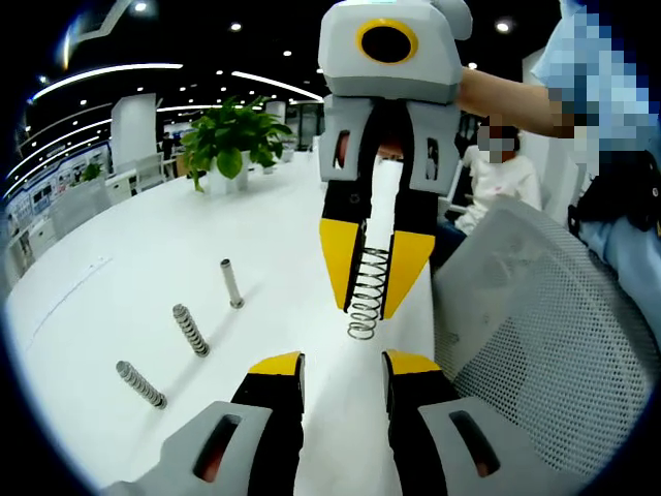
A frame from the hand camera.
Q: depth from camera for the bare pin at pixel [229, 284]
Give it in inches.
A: The depth is 8.4 inches.
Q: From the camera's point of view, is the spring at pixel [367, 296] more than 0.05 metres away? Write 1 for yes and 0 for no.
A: 1
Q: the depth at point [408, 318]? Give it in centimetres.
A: Roughly 23.4 centimetres from the viewpoint.
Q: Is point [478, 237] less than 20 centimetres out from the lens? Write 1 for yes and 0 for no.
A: 0
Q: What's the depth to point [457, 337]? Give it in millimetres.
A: 208 millimetres.
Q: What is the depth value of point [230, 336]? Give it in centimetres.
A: The depth is 19.2 centimetres.
